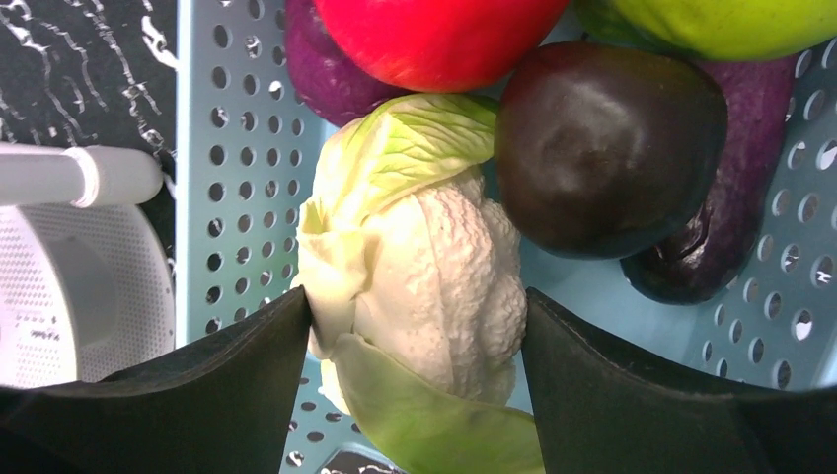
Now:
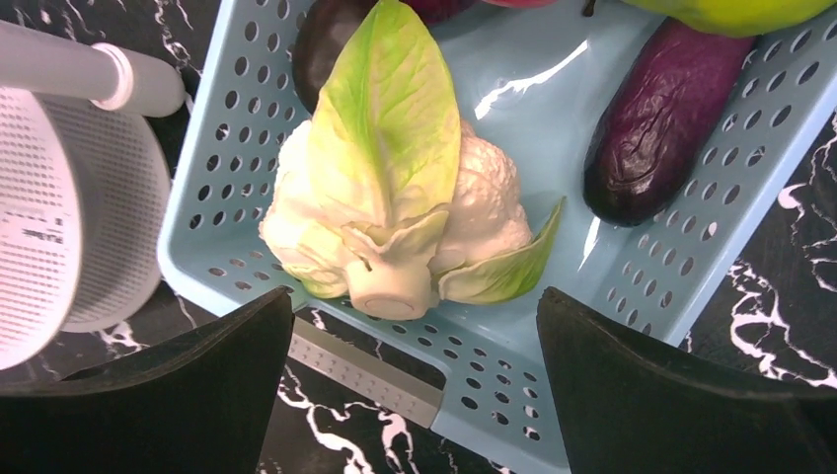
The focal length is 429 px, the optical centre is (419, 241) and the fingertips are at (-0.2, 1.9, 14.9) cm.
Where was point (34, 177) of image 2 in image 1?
[29, 281]
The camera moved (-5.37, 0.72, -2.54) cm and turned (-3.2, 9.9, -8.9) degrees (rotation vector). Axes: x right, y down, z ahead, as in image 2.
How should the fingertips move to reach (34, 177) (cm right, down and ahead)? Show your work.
Match in image 1: (29, 281)
Lens distortion: small
With the camera's turn undone = (29, 281) rotated by (3.2, -9.9, 8.9) degrees = (-133, 183)
Disparity in x = -133 - 34 = -167 px
Pixels from centre = -133 - 419 = -552 px
Depth = (focal length * move right - pixels from centre * move ahead) / disparity = (429 * (-5.37) - (-552) * (-2.54)) / (-167) = (-2303.73 - 1402.08) / (-167) = -3705.81 / (-167) = 22.2 cm
Right of the camera ≈ -20.2 cm
Down from the camera ≈ -3.4 cm
Offset = (right, down, depth) - fingertips = (-20.2, -3.4, 22.2) - (-0.2, 1.9, 14.9) = (-20.0, -5.3, 7.3) cm
If I closed now, would that point be between the fingertips? no
